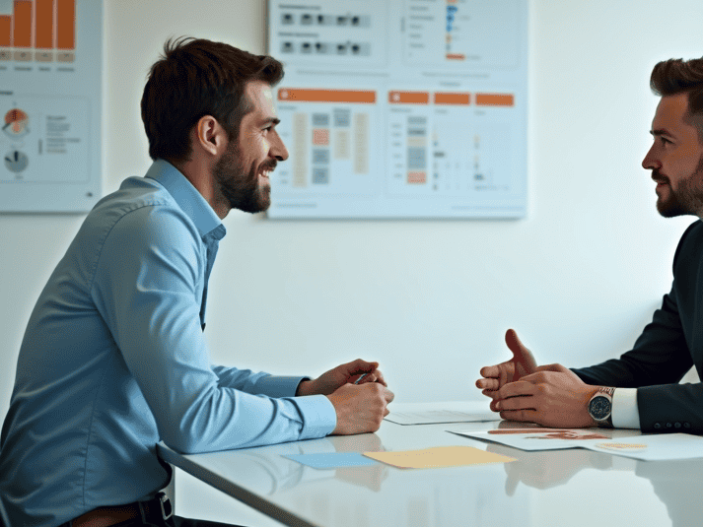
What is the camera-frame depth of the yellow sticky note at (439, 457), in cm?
165.5
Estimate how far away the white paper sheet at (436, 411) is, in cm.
225.6
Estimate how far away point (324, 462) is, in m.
1.625
